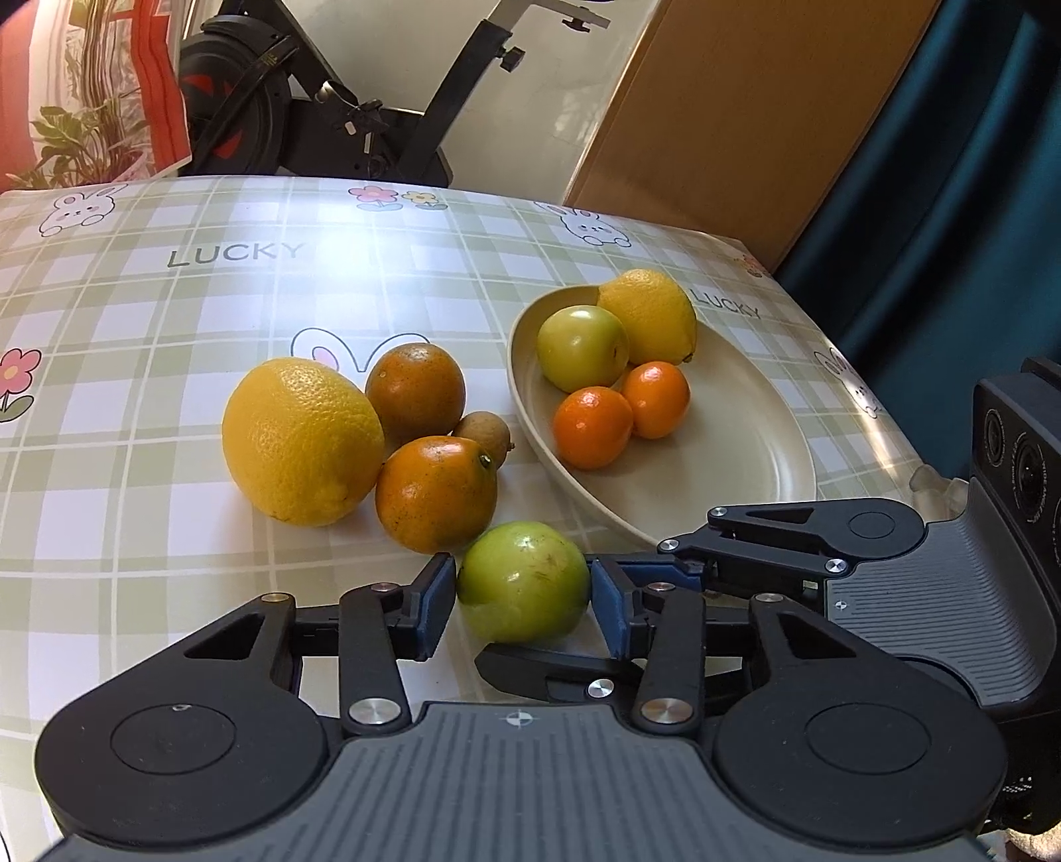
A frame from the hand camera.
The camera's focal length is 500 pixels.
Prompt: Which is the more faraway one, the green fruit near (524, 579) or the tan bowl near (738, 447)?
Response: The tan bowl

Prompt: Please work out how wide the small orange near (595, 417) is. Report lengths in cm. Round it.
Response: 4 cm

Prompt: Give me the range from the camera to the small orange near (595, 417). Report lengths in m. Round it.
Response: 0.21 m

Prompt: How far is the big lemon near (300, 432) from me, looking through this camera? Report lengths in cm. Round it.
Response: 14 cm

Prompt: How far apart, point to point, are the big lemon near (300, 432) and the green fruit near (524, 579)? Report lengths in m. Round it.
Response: 0.08 m

